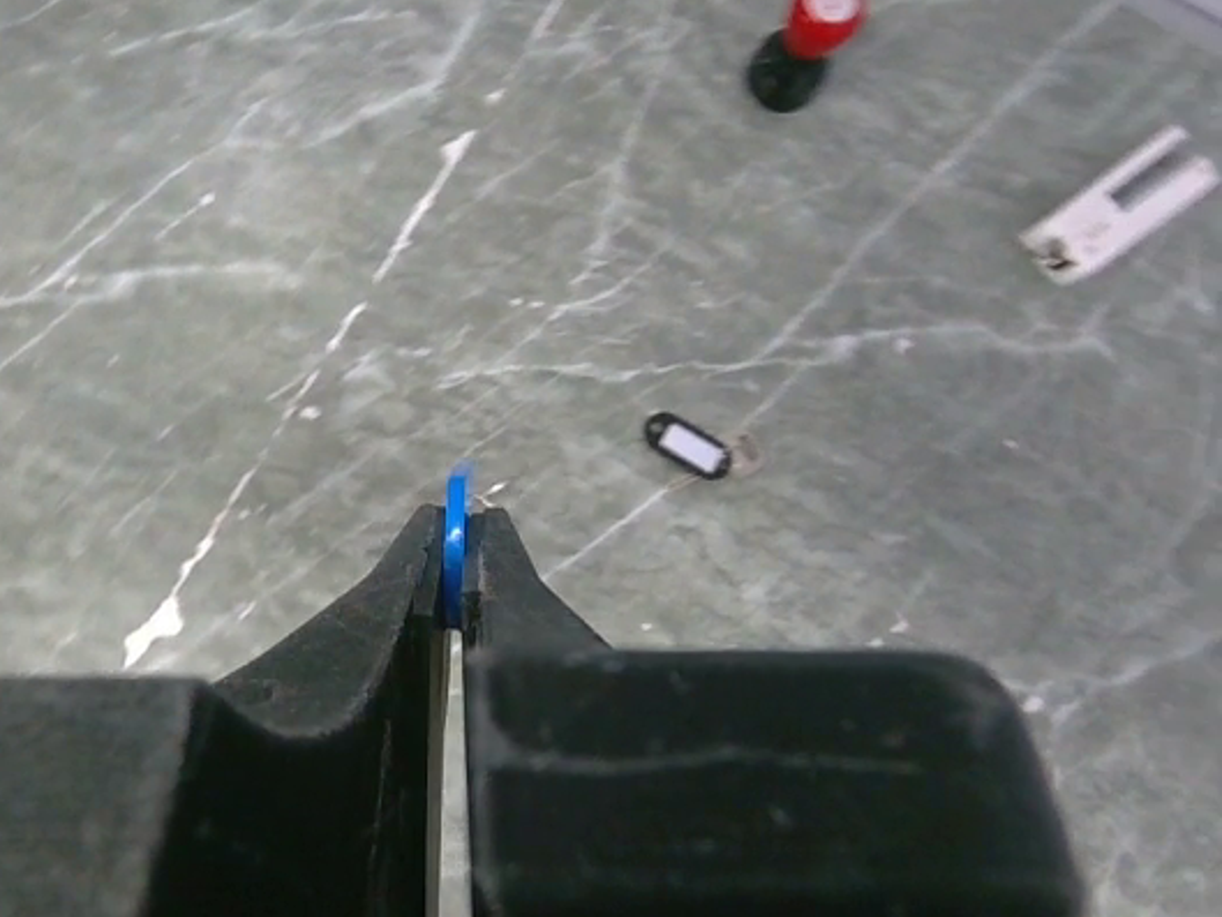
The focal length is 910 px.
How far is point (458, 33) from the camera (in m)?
0.504
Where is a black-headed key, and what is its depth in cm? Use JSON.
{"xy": [687, 444], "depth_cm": 46.8}
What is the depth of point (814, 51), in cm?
45.3
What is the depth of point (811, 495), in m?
0.471
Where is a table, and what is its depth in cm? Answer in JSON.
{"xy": [91, 213], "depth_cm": 47.9}
